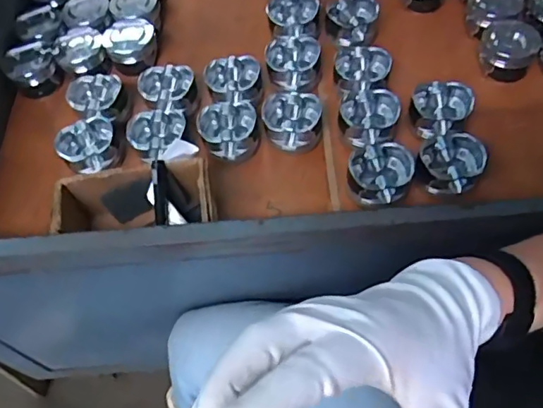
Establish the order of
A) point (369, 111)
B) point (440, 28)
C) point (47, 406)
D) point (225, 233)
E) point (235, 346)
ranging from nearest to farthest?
point (235, 346) < point (225, 233) < point (369, 111) < point (440, 28) < point (47, 406)

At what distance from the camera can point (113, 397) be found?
93.5 centimetres

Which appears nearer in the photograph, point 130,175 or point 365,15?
point 130,175

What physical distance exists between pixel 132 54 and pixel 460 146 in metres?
0.531

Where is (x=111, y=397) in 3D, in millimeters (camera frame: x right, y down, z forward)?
(-289, 347, 934)

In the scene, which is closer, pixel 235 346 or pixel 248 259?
pixel 235 346

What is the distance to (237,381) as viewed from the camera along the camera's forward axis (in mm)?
226

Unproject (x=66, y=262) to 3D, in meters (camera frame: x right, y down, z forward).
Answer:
(-0.195, 0.055, 0.495)

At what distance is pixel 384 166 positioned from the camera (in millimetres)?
714

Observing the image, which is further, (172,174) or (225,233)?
(172,174)

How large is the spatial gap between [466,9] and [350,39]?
0.205 metres

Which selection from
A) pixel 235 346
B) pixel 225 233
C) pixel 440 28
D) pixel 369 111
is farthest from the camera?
pixel 440 28

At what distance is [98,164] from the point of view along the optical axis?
2.471 feet

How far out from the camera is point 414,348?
241mm

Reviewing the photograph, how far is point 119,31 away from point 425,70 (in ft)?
1.649

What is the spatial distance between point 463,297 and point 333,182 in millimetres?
446

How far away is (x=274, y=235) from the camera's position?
0.473 m

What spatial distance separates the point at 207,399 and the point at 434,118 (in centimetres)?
59.7

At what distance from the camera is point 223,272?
544mm

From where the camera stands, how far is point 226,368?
22.7cm

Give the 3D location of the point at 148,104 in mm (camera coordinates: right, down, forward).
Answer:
(-190, -153, 801)

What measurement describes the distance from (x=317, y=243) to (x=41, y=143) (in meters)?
0.538

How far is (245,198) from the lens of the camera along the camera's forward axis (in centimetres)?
73.1
